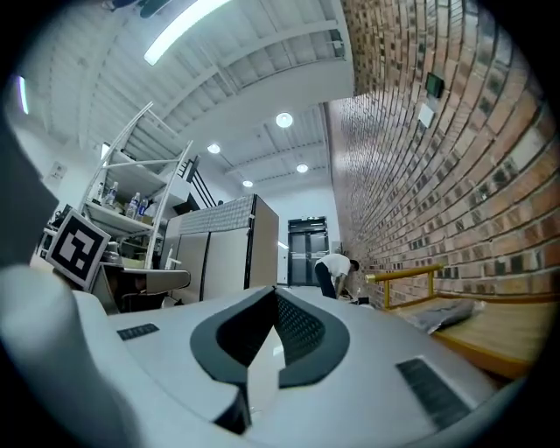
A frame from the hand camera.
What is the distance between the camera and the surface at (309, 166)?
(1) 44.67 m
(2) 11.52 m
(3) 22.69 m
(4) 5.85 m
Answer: 4
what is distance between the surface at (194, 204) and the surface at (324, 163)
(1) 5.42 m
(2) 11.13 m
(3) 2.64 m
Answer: 1
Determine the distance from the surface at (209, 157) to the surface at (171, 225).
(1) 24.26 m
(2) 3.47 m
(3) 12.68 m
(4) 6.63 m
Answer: 2
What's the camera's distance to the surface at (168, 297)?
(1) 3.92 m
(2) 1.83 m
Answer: 2
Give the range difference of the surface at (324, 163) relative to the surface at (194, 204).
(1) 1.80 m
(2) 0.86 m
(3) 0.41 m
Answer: 1
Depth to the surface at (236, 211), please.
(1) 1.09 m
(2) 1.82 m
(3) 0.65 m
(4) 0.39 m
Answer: 2
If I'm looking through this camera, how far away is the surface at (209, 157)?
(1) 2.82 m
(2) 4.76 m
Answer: 2
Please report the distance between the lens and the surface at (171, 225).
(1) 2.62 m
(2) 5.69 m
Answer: 1
